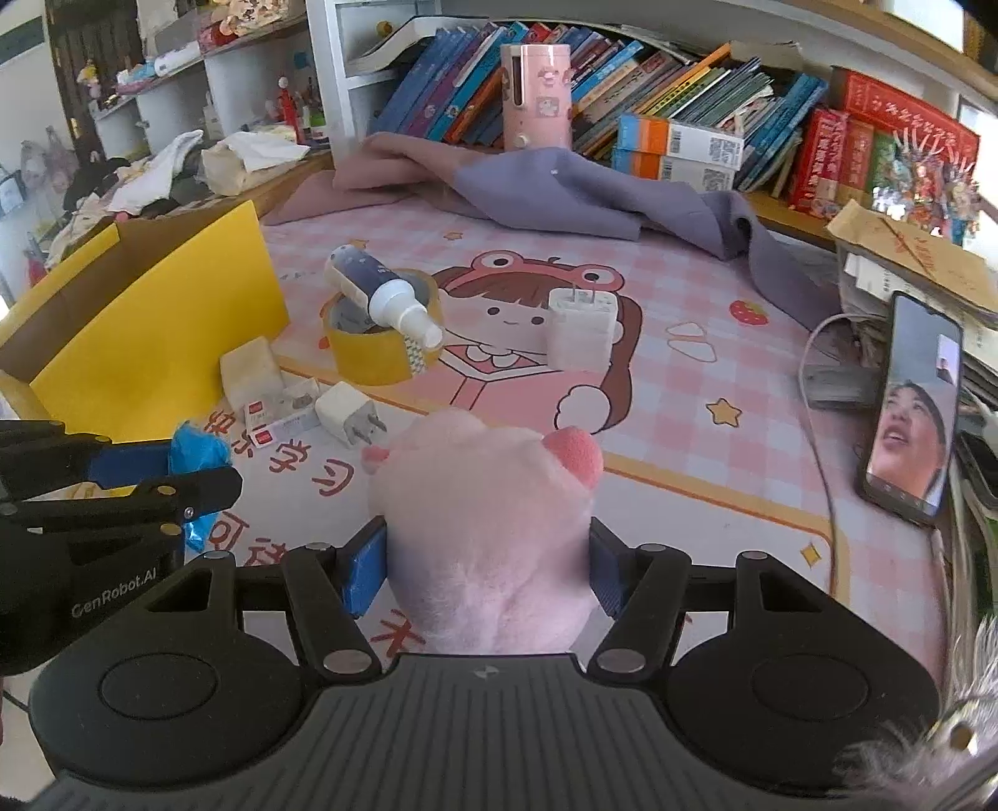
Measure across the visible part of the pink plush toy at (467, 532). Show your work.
True span ≈ 5.3 cm
Opposite edges: (388, 532), (589, 532)
Span in the image = 589 - 388 = 201 px
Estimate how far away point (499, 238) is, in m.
0.458
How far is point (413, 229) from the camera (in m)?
0.489
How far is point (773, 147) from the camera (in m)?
0.408
